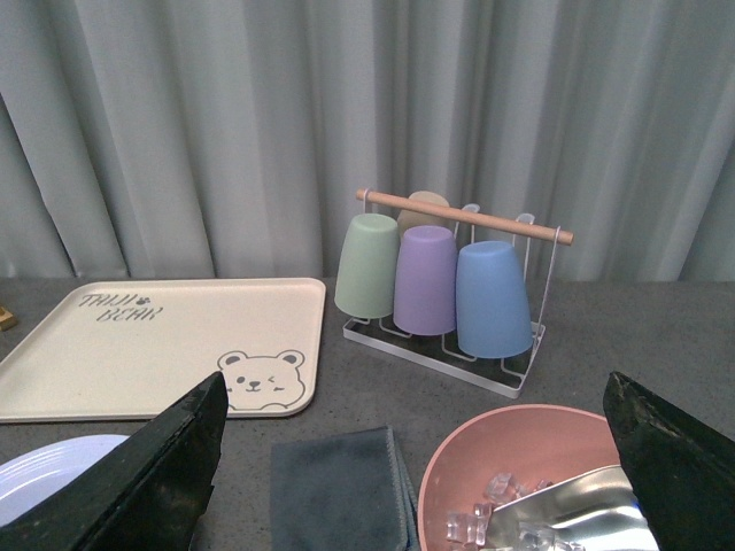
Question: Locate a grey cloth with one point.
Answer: 339,493

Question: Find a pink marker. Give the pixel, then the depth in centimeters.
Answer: The camera can't see the pink marker from here.

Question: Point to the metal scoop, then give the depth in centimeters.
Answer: 541,496, 32.5 cm

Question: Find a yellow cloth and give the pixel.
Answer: This photo doesn't show any yellow cloth.

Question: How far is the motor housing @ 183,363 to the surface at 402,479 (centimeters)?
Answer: I'd need a view that shows the motor housing, and this one doesn't.

